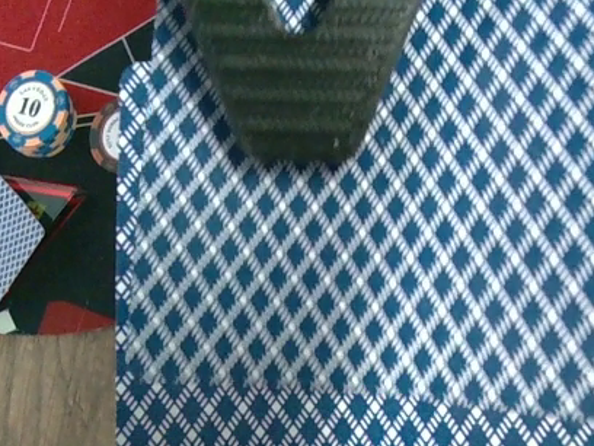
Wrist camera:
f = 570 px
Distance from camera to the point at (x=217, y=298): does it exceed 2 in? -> yes
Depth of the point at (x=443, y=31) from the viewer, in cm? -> Close to 6.7 cm.
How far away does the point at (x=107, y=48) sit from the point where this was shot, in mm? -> It's about 317 mm away.
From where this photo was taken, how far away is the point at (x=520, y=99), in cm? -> Roughly 6.3 cm.
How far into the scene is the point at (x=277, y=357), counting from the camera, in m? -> About 0.067 m.
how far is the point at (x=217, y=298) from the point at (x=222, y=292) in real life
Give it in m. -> They're about 0.001 m apart.
